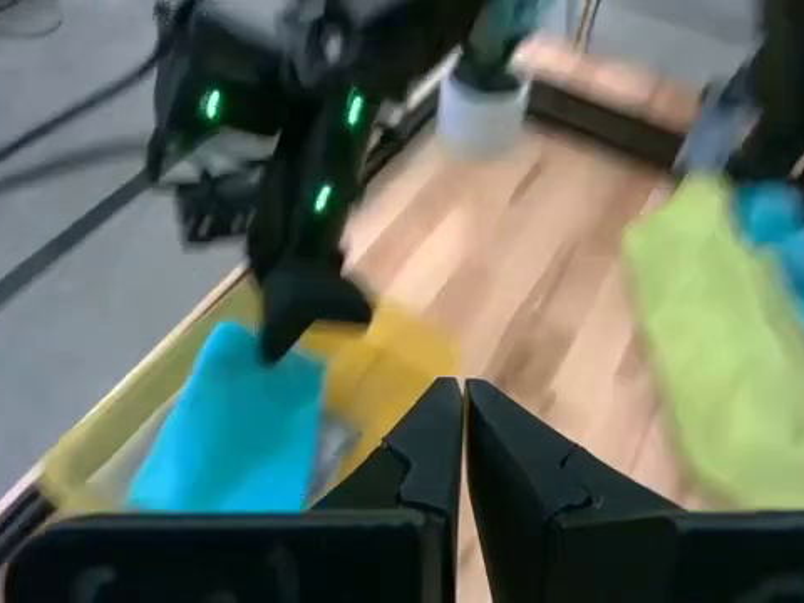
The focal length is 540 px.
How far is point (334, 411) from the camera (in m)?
0.45
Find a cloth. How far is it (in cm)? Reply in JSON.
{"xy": [747, 382], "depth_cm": 46.8}
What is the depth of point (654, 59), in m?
2.31
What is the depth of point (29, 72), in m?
2.08
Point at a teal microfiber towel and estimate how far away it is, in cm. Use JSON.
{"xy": [233, 453], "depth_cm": 39.0}
